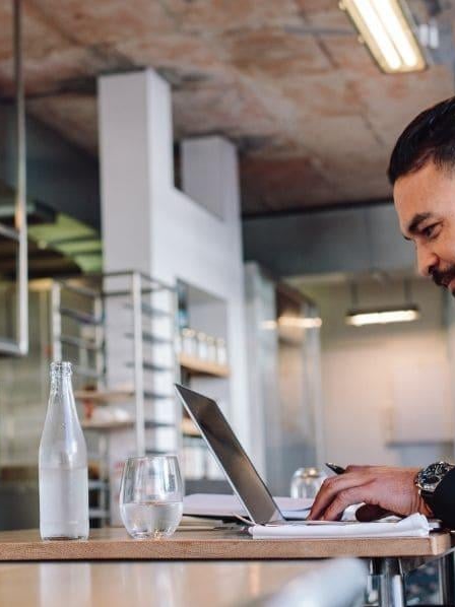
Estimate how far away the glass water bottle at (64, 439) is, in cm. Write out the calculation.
Edge pixels: (61, 361), (64, 539)
Real span ≈ 26.3 cm
Span in the image = √((64 - 61)² + (539 - 361)²) = 178 px
Focal length ≈ 1240 px
Distance from the camera = focal length × real span / span in the image = 1240 × 26.3 / 178 = 183.2 cm
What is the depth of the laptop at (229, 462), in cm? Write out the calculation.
Edge pixels: (188, 388), (268, 524)
Real span ≈ 25.4 cm
Span in the image = √((268 - 188)² + (524 - 388)²) = 158 px
Distance from the camera = focal length × real span / span in the image = 1240 × 25.4 / 158 = 199.3 cm
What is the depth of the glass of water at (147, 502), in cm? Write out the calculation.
Edge pixels: (151, 454), (151, 538)
Real span ≈ 12.0 cm
Span in the image = 538 - 454 = 84 px
Distance from the camera = focal length × real span / span in the image = 1240 × 12.0 / 84 = 177.1 cm
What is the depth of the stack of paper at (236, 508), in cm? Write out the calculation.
Edge pixels: (183, 504), (307, 510)
Real span ≈ 21.7 cm
Span in the image = √((307 - 183)² + (510 - 504)²) = 124 px
Distance from the camera = focal length × real span / span in the image = 1240 × 21.7 / 124 = 217.0 cm
